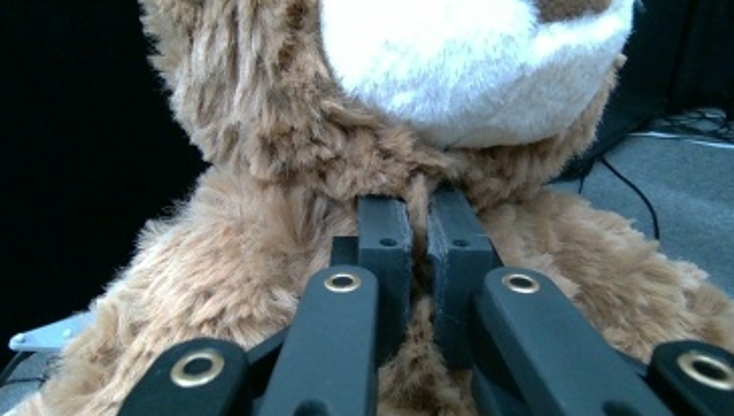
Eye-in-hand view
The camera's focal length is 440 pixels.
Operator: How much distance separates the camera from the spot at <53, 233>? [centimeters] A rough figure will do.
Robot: It's roughly 95 cm from the lens.
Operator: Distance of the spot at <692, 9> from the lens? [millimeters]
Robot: 1566 mm from the camera.
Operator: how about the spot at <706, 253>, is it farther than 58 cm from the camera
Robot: yes
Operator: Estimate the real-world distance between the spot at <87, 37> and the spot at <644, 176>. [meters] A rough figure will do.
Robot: Estimated: 1.71 m.
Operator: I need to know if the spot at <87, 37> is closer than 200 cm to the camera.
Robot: yes
